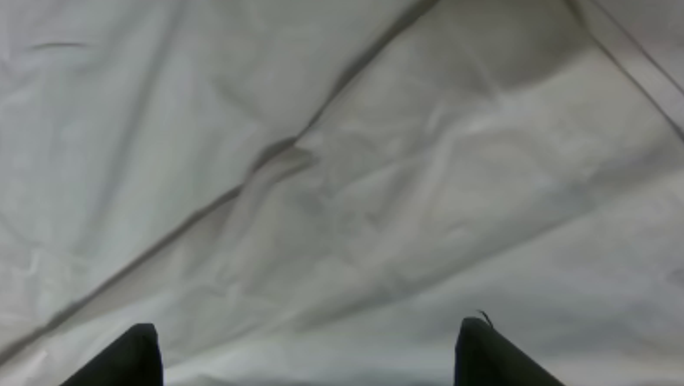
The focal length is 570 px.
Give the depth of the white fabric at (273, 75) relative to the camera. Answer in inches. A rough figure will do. 7 inches
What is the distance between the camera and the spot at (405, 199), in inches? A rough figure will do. 7 inches
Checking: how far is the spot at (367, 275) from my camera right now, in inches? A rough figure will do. 8 inches
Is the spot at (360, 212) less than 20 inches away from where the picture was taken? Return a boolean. true
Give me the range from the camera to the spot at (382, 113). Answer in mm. 177 millimeters
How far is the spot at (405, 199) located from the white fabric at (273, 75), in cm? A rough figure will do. 6 centimeters
